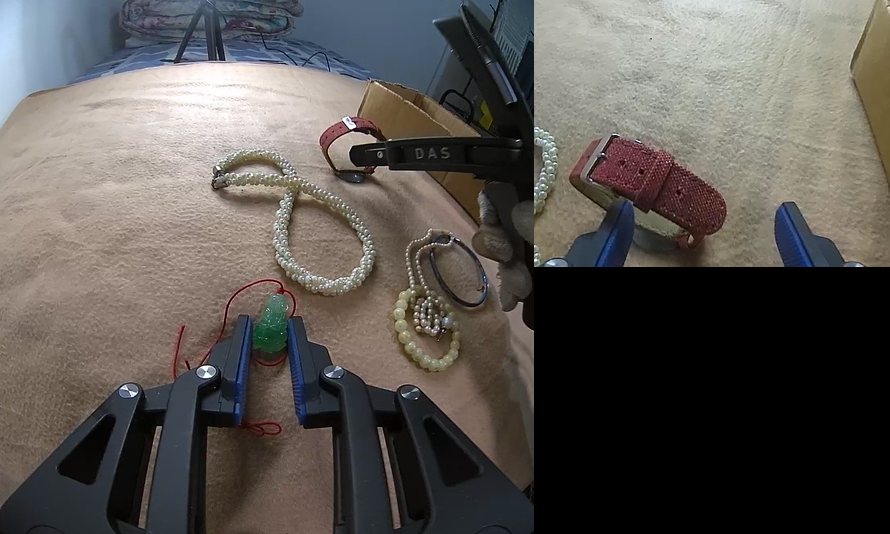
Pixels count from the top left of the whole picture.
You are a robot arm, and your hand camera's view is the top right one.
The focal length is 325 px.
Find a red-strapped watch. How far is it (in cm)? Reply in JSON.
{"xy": [651, 181], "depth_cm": 10.1}
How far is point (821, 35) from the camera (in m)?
0.22
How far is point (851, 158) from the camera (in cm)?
15.9
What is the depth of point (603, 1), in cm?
24.9
